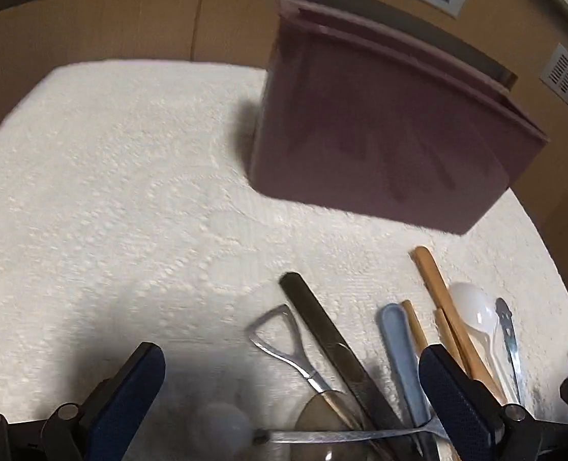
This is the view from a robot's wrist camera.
Input: Now determine: the surface at (467, 421) or the surface at (348, 89), which is farther from the camera? Format: JSON
Output: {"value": "surface at (348, 89)"}
Input: Which one's nearer, the surface at (447, 405) or the surface at (246, 332)? Format: JSON
Output: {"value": "surface at (447, 405)"}
Input: Camera-to-surface at (302, 31) range? (in mm) Format: JSON
Output: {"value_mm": 115}
Input: The surface at (289, 15) — depth? (in mm) Format: JSON
Output: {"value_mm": 122}
Input: does the surface at (22, 254) exceed 200 mm in distance from the camera
Format: JSON
Output: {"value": false}
